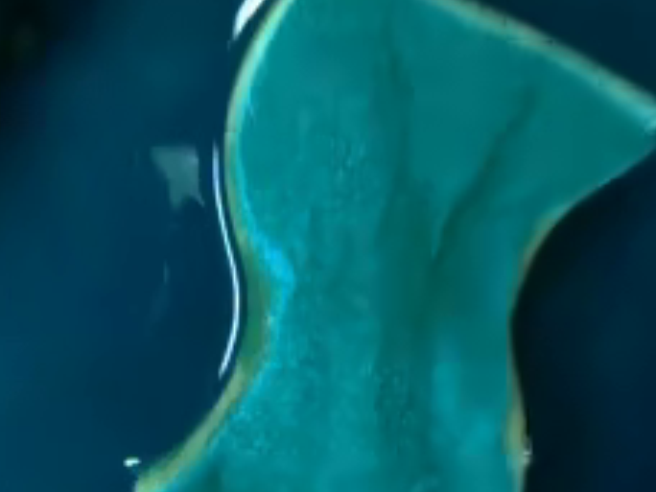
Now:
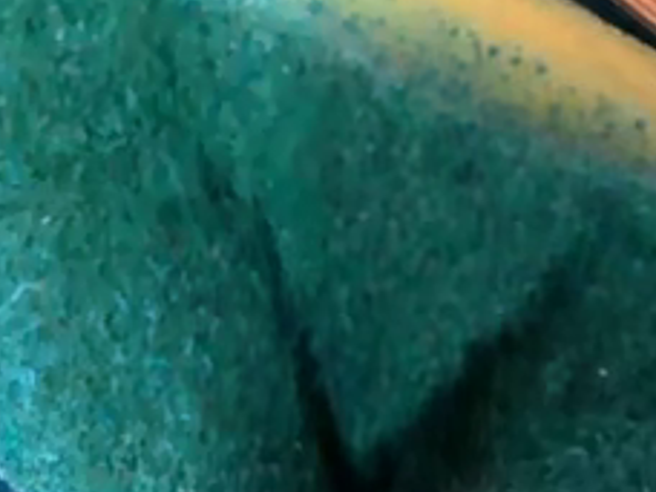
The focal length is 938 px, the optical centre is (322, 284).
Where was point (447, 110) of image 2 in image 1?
moved
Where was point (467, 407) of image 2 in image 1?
moved
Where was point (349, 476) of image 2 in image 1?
moved
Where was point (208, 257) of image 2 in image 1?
moved
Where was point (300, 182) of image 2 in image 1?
moved
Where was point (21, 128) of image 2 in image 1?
moved
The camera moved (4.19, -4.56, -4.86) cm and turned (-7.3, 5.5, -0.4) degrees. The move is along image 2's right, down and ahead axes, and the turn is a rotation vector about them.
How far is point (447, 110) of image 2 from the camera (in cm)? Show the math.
Match in image 1: it moved, so can't triangulate
Estimated depth: about 6.8 cm
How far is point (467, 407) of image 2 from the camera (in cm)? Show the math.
Match in image 1: it moved, so can't triangulate
Estimated depth: about 6.9 cm
